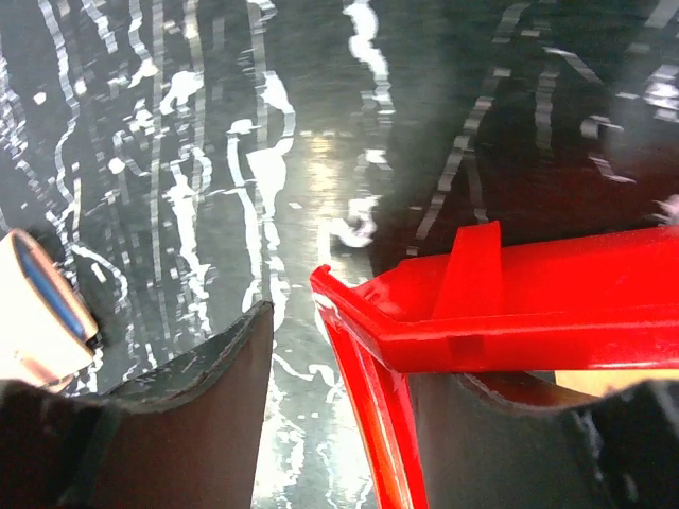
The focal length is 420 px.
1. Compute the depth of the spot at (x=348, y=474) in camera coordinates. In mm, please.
218 mm
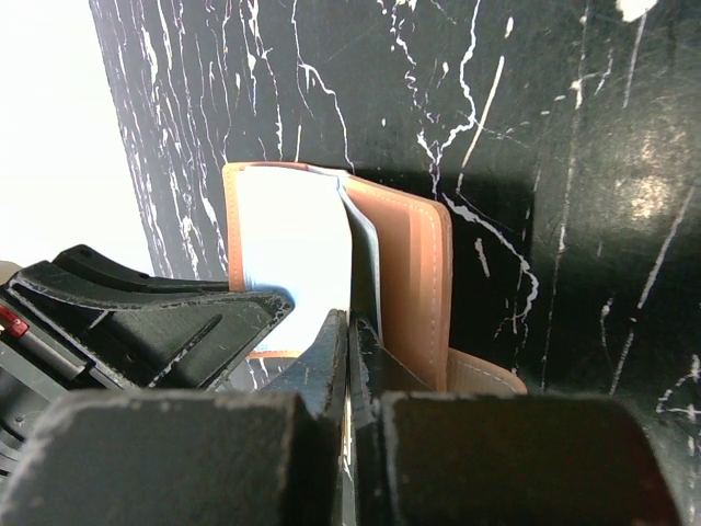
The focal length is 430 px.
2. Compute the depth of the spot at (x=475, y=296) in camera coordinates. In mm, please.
127 mm
